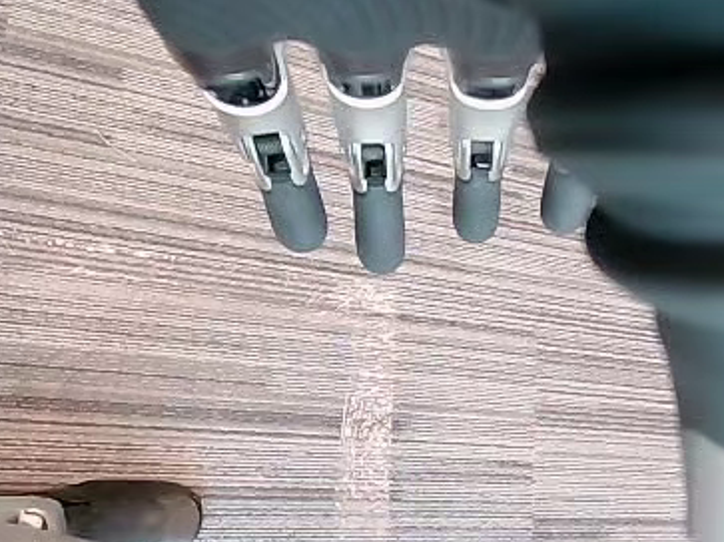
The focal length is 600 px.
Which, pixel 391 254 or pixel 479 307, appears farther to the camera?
pixel 479 307

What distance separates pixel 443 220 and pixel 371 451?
250mm

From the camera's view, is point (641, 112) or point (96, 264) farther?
point (96, 264)

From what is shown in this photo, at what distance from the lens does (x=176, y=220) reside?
0.567 m

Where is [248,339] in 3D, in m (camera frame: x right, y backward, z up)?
(-0.102, -0.556, -0.064)

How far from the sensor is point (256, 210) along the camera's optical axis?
586mm

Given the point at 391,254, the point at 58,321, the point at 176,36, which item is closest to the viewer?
the point at 176,36

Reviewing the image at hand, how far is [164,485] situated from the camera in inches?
19.91

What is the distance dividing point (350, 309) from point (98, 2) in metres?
0.354

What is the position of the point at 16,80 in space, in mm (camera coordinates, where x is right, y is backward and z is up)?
(-289, -566, 158)

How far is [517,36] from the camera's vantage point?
85 millimetres

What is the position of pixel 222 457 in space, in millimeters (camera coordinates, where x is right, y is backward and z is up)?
(-122, -527, -164)

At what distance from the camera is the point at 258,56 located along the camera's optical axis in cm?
10.6

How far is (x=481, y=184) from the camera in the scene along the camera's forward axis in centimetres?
16.8

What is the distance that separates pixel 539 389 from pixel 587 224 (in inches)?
22.89

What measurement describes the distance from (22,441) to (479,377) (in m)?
0.403

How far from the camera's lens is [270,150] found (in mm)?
148

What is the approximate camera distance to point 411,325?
1.960ft

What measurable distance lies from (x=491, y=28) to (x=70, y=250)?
526 mm

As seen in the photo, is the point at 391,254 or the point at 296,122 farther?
the point at 391,254

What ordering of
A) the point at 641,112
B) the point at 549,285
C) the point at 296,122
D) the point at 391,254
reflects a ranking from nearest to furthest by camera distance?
the point at 641,112 < the point at 296,122 < the point at 391,254 < the point at 549,285

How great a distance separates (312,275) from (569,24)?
1.743ft

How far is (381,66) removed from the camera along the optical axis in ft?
0.332
